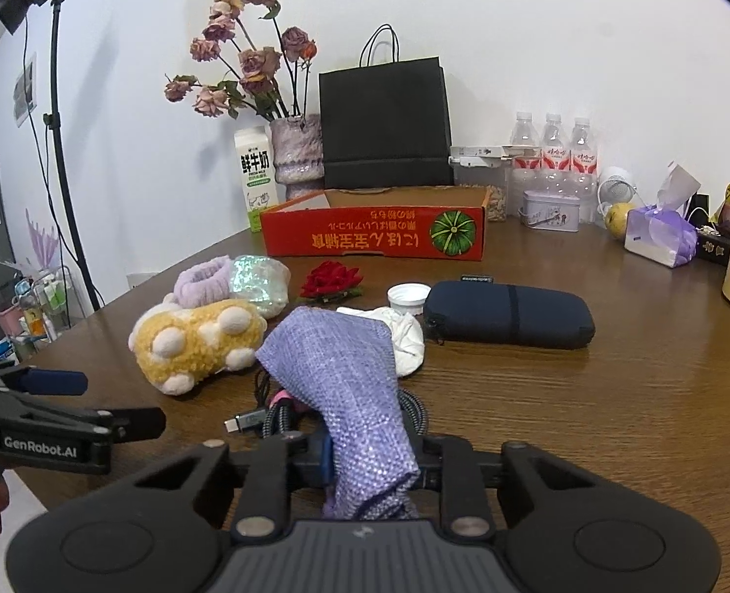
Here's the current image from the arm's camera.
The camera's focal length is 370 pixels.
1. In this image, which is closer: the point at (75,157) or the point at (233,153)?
point at (233,153)
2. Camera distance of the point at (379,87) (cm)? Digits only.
63
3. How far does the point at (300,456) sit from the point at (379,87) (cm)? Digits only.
70
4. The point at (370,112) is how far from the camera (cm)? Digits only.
65
